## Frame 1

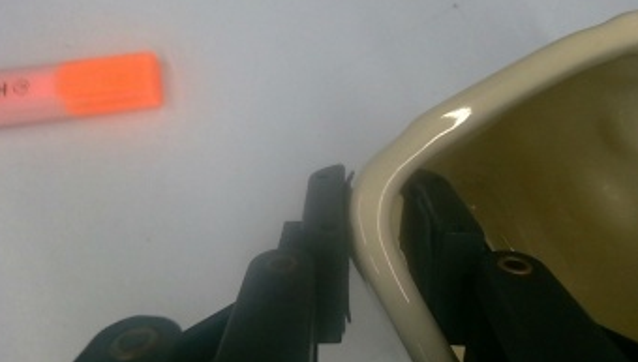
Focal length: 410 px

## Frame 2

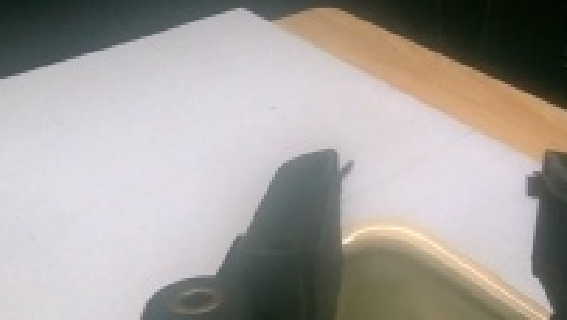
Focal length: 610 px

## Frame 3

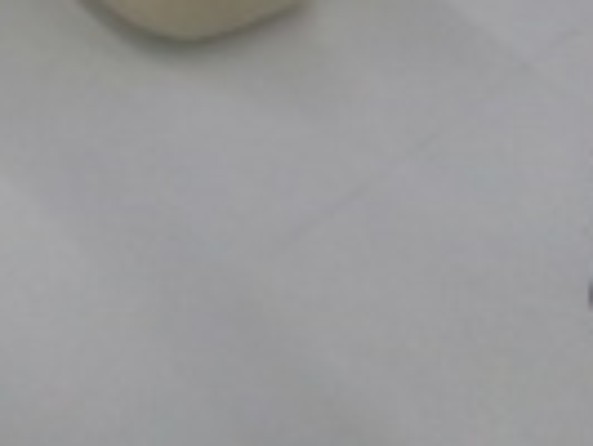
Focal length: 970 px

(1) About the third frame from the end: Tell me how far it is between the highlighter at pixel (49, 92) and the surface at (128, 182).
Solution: ~2 inches
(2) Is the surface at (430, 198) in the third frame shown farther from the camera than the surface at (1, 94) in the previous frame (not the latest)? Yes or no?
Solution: no
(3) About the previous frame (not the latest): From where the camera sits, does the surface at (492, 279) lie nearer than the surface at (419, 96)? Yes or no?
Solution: yes
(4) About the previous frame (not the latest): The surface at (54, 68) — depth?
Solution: ~19 inches
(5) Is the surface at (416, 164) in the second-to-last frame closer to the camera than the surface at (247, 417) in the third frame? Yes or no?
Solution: no
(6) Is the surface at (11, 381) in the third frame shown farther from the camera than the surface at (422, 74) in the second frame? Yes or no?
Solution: no
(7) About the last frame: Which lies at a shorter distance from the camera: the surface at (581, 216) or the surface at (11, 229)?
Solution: the surface at (11, 229)
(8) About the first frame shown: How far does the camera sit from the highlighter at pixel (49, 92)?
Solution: ~7 inches
